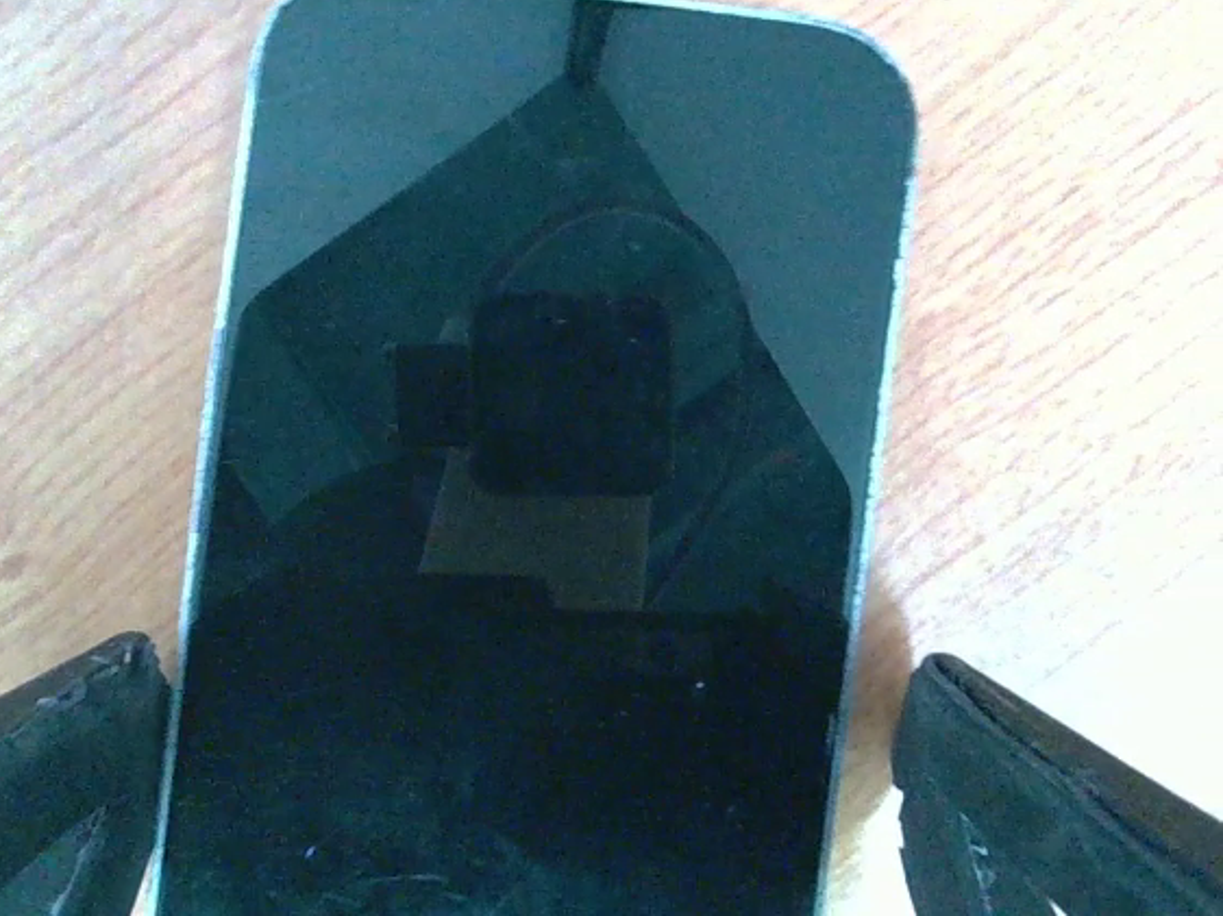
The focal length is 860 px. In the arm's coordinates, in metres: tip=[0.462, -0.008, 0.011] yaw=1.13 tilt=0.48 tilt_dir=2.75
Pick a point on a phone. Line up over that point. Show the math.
Phone: at (549, 384)
Going straight down, the gripper lands at: (538, 679)
Gap right in the image ≈ 0.002 m
Gap up in the image ≈ 0.033 m
Image right, in the arm's axes = (cos(yaw), sin(yaw)) = (cos(1.13), sin(1.13)) = (0.427, 0.904)
Image up, in the arm's axes = (-sin(yaw), cos(yaw)) = (-0.904, 0.427)
Move = gap right * image right + gap up * image up = 0.002 * (0.427, 0.904) + 0.033 * (-0.904, 0.427) = (-0.029, 0.016) m
Target = tip + move = (0.462, -0.008) + (-0.029, 0.016) = (0.433, 0.008) m
Distance to move = sqrt((-0.029)^2 + 0.016^2) = 0.033 m
Lined up to begin with (within 0.02 m)? 0.033 >= 0.02, so no
